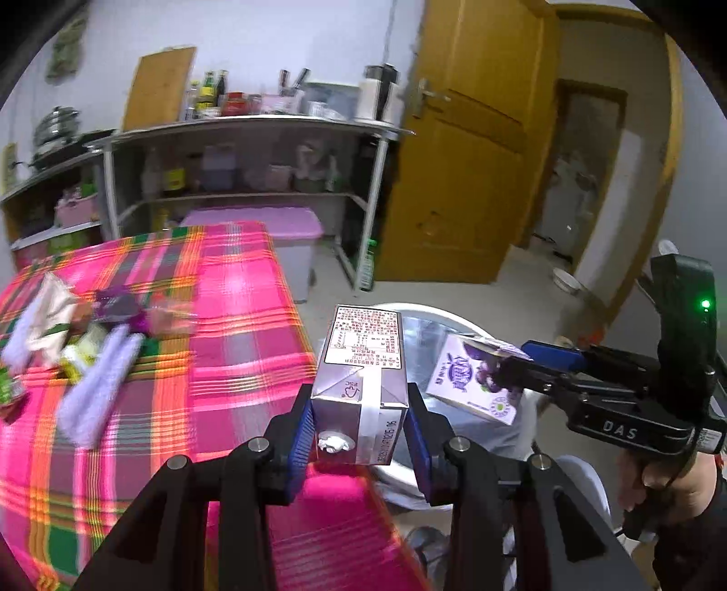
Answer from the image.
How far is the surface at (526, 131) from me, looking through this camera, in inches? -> 39.6 in
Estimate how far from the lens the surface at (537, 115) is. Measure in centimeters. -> 94.2 cm
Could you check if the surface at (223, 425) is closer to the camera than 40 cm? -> yes
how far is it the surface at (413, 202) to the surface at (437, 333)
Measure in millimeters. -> 948 mm
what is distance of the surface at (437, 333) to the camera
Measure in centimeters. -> 37.6 cm
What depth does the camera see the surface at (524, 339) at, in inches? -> 47.7 in
